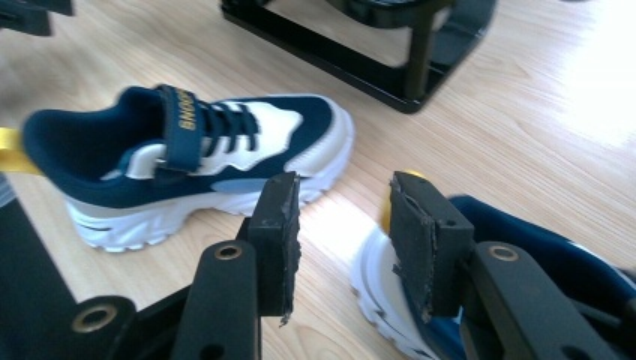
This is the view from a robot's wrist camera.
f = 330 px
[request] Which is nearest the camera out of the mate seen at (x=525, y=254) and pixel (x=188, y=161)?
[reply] The mate seen at (x=525, y=254).
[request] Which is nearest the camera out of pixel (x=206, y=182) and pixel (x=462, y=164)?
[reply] Pixel (x=206, y=182).
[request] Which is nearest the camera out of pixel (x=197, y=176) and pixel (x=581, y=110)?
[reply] Pixel (x=197, y=176).
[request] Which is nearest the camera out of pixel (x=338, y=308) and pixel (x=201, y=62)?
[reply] Pixel (x=338, y=308).
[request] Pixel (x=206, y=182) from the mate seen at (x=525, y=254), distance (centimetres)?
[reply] ~18.6 cm.
